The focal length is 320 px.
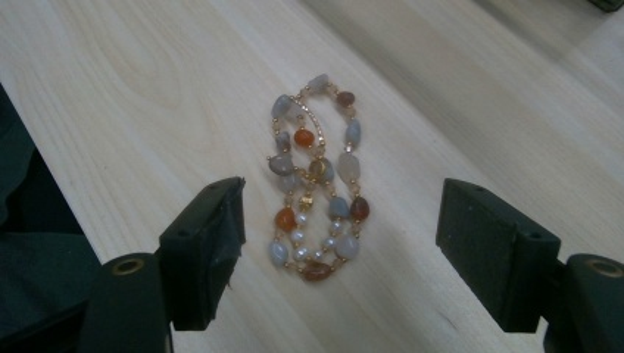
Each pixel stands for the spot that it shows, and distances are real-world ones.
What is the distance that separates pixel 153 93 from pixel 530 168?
177 mm

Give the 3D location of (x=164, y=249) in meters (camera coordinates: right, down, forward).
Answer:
(-0.030, 0.015, 0.065)

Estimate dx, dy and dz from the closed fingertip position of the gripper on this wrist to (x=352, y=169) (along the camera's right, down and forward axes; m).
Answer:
(0.009, -0.009, 0.024)

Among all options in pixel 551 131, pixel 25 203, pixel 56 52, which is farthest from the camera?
pixel 25 203

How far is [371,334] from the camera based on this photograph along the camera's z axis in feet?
0.391

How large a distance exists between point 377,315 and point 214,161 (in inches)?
3.68

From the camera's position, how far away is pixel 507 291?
6.9 cm

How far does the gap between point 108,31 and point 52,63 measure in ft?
0.105

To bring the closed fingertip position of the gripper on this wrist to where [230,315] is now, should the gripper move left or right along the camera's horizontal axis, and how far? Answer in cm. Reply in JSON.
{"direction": "left", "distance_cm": 4.0}

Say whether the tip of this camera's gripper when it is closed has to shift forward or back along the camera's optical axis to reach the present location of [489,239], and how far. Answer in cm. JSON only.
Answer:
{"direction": "back", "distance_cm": 3.7}

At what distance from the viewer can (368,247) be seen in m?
0.130

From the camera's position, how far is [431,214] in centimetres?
13.3

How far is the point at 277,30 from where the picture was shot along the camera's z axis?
6.51 inches

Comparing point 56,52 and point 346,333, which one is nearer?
point 346,333

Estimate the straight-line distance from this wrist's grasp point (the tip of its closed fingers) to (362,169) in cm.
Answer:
3.2

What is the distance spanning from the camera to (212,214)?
0.246 feet

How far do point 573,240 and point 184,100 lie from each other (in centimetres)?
18.0

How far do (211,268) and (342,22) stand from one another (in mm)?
143

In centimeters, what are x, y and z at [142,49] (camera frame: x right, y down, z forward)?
(-8.7, -6.5, 16.3)

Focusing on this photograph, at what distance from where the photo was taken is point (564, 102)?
0.149m

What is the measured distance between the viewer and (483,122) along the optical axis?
146mm

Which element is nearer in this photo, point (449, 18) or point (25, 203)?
point (449, 18)

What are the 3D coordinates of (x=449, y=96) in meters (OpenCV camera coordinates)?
(0.065, -0.038, 0.151)

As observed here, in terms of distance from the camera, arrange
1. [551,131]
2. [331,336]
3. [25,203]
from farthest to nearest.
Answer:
1. [25,203]
2. [551,131]
3. [331,336]

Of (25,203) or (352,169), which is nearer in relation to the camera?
(352,169)

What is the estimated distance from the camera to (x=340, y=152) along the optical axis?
143 millimetres

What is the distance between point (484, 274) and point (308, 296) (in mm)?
68
